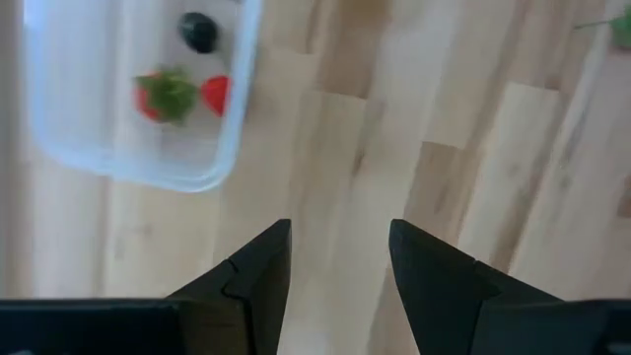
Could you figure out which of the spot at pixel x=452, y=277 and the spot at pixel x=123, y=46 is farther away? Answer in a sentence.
The spot at pixel x=123, y=46, it's more distant.
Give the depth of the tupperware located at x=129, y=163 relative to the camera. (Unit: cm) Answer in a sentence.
The depth is 23.7 centimetres.
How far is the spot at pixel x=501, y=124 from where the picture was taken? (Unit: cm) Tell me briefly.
Roughly 21.6 centimetres from the viewpoint.
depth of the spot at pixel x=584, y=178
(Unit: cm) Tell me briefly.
About 21.9 centimetres from the camera.
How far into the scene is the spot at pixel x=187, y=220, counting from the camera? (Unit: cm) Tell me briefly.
24.2 centimetres, roughly.
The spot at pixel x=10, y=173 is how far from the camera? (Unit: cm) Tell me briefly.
Roughly 24.3 centimetres.
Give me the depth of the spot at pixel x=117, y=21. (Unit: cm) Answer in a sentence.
It's 21.9 centimetres away.
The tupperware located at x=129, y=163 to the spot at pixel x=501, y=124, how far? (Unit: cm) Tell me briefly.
Somewhere around 26.8 centimetres.
